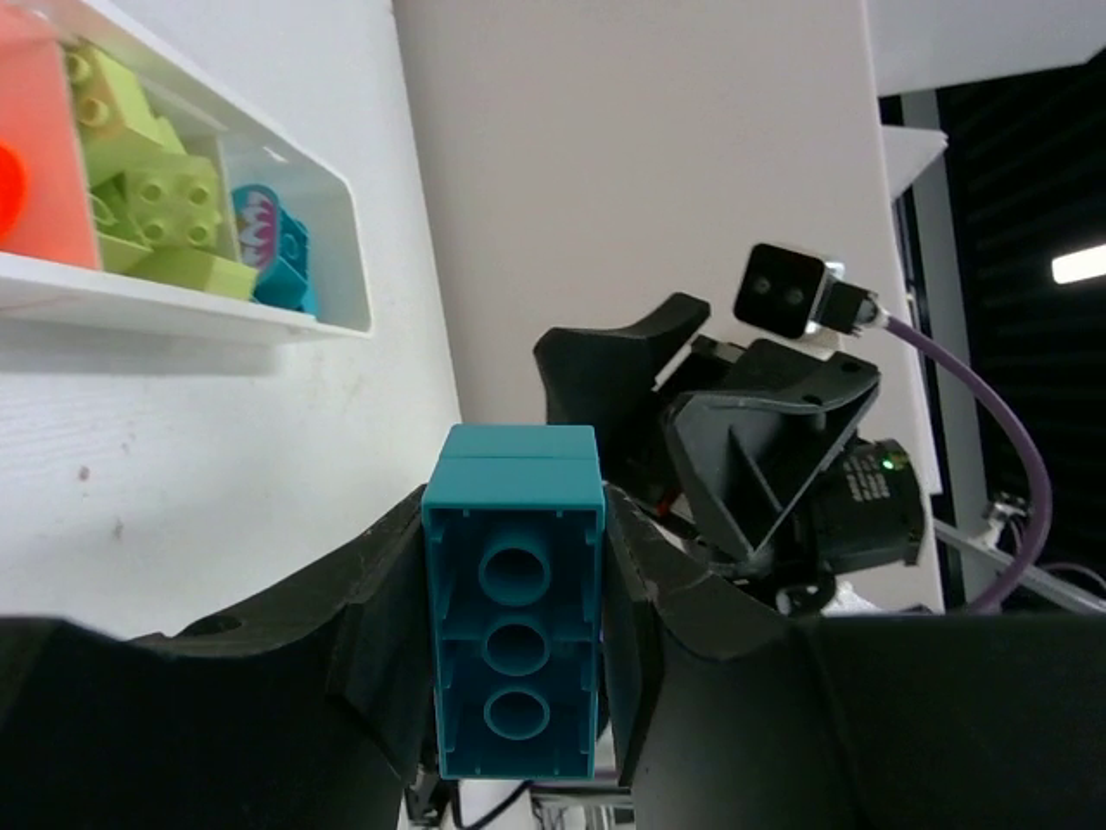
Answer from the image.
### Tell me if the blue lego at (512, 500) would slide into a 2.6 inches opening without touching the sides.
yes

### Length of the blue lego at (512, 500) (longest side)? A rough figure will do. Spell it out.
three inches

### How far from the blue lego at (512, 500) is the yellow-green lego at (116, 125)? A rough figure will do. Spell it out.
eight inches

